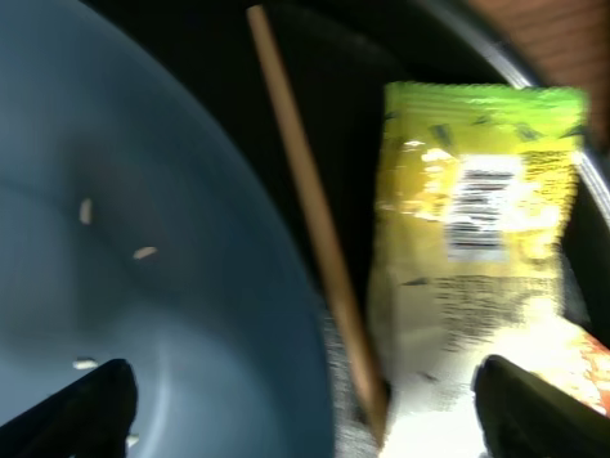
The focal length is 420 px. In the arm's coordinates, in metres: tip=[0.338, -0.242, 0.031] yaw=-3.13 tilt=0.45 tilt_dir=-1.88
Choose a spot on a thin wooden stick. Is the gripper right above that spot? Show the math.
Thin wooden stick: pixel (342, 301)
Going straight down, the gripper lands at: (286, 337)
Offset right in the picture ≈ 0.015 m
Offset up in the picture ≈ 0.013 m
Picture right, in the arm's axes = (cos(yaw), sin(yaw)) = (cos(-3.13), sin(-3.13)) = (-1.000, -0.012)
Picture up, in the arm's axes = (-sin(yaw), cos(yaw)) = (0.012, -1.000)
Move = offset right × picture right + offset up × picture up = 0.015 × (-1.000, -0.012) + 0.013 × (0.012, -1.000) = (-0.015, -0.013) m
Target = tip + move = (0.338, -0.242) + (-0.015, -0.013) = (0.323, -0.255) m
Length of the move = √((-0.015)² + (-0.013)²) = 0.01985 m
Lined up (within 0.02 m)? 0.01985 < 0.02, so yes
